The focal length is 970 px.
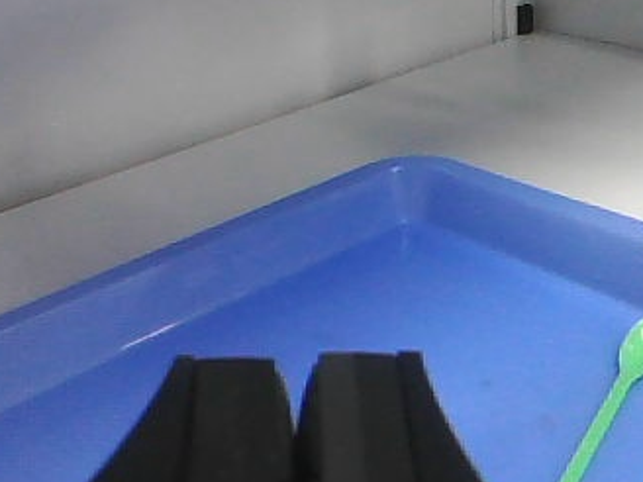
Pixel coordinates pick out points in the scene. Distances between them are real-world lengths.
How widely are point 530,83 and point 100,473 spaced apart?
645mm

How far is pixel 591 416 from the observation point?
363mm

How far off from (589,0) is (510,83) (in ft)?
0.392

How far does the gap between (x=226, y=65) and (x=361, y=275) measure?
24.5cm

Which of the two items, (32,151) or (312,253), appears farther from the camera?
(32,151)

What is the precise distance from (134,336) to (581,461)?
198 mm

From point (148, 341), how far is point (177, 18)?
0.872 feet

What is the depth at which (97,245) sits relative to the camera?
20.81 inches

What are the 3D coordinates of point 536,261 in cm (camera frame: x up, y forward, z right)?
(-0.9, 45.7, 10.0)

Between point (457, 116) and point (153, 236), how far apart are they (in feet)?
0.768

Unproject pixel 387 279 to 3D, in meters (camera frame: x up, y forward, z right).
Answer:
(-0.018, 0.461, 0.031)

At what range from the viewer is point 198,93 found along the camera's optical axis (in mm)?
646

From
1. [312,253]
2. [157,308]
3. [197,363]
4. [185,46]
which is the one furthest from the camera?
[185,46]

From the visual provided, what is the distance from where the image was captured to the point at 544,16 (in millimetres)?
802

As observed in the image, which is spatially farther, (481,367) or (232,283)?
(232,283)

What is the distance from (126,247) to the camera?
0.523 meters

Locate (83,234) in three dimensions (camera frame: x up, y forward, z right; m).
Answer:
(0.004, 0.543, -0.134)

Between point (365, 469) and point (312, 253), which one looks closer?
point (365, 469)

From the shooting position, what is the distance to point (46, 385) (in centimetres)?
40.6

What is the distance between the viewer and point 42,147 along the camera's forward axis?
1.941ft

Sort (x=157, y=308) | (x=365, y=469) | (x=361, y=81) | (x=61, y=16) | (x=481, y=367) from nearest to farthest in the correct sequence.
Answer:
(x=365, y=469), (x=481, y=367), (x=157, y=308), (x=61, y=16), (x=361, y=81)

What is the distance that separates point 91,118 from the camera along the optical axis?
0.604 m

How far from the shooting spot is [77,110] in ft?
1.960
